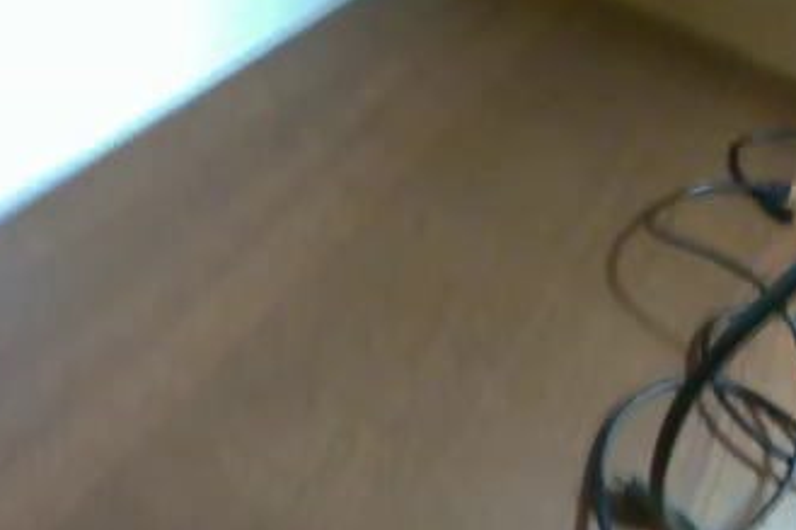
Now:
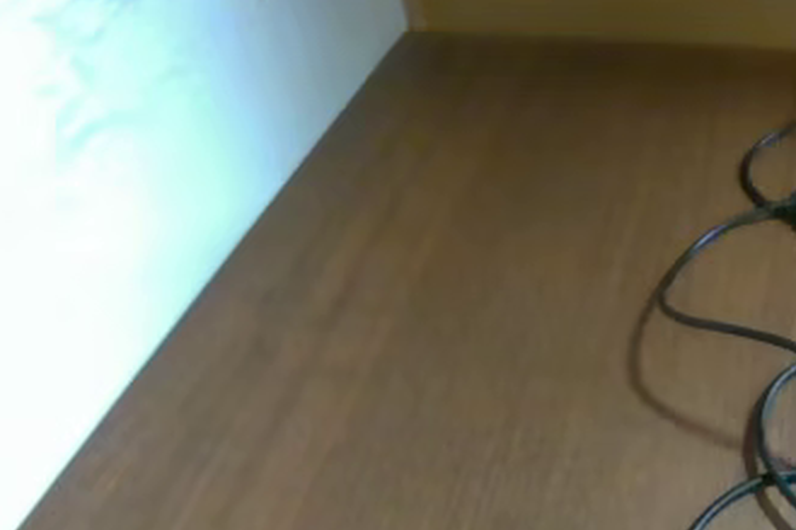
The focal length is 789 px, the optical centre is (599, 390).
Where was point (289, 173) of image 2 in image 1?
[334, 1]
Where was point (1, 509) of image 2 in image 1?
[11, 179]
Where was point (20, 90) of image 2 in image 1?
out of view
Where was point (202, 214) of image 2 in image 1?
out of view
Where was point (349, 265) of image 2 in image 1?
[378, 98]
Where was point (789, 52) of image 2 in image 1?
[792, 75]
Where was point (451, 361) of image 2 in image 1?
[456, 207]
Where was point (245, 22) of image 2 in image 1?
out of view
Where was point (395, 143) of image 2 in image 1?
[437, 15]
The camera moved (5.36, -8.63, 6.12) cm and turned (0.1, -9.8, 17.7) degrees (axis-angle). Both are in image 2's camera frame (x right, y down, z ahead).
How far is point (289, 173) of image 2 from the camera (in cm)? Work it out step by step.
Match in image 1: (334, 1)
Lens distortion: small
Without the rotation = (334, 1) rotated by (-0.1, 9.8, -17.7) degrees = (377, 97)
Shift in x = 377 - 289 = 88 px
Pixels from centre = 377 - 599 = -222 px
Depth = (focal length * move right - pixels from centre * move ahead) / shift = (789 * 5.36 - (-222) * 6.12) / 88 = (4229.04 - (-1358.64)) / 88 = 5587.68 / 88 = 63.5 cm
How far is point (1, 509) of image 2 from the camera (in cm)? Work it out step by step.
Match in image 1: (11, 179)
Lens distortion: too large to triangulate
Depth by eye: about 41.5 cm
